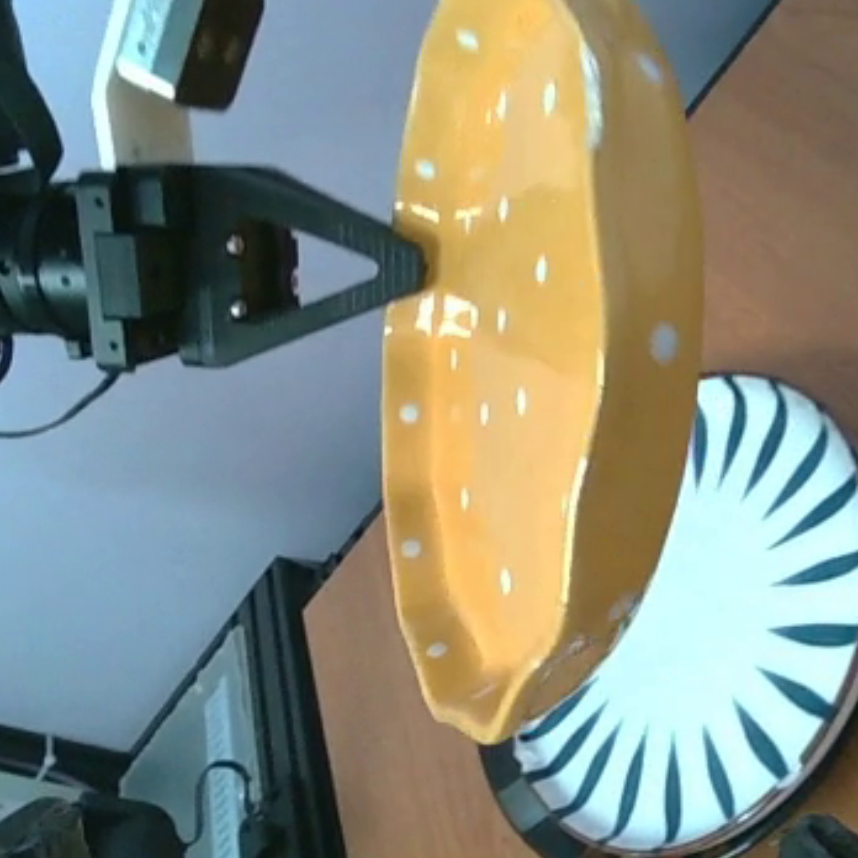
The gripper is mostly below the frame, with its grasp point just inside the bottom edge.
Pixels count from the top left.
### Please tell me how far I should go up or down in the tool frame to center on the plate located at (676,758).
7.3 in down.

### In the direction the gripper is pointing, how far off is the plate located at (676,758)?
About 8.6 in.

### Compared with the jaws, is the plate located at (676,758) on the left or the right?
Right.

